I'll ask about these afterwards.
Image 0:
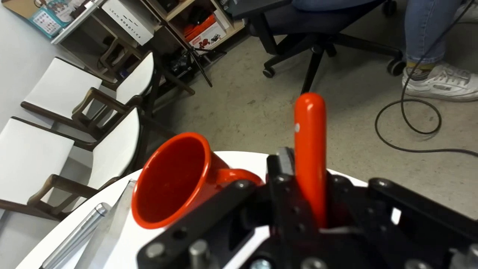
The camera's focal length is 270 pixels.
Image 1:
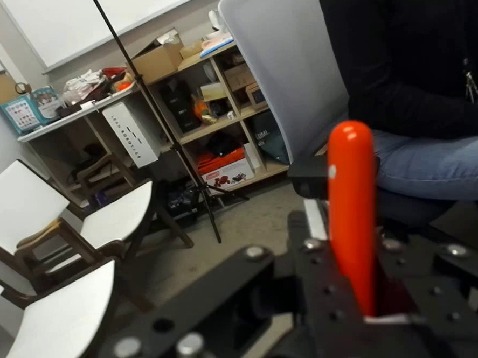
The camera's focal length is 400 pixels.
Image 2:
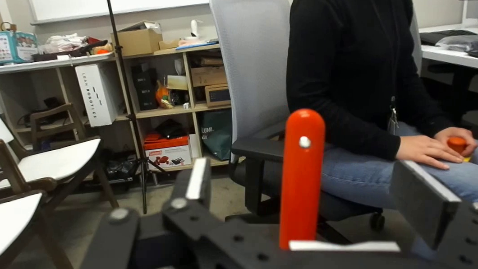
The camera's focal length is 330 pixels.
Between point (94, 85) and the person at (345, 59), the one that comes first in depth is the person at (345, 59).
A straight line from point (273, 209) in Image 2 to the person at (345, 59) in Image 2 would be 22 in long.
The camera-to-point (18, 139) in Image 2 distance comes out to 81 in.
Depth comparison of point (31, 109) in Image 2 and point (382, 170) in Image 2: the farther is point (31, 109) in Image 2.
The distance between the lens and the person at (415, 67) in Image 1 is 37 in.
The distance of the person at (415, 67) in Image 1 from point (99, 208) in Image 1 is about 68 in.
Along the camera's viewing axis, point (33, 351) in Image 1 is 50 in out.
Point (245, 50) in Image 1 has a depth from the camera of 44 in.
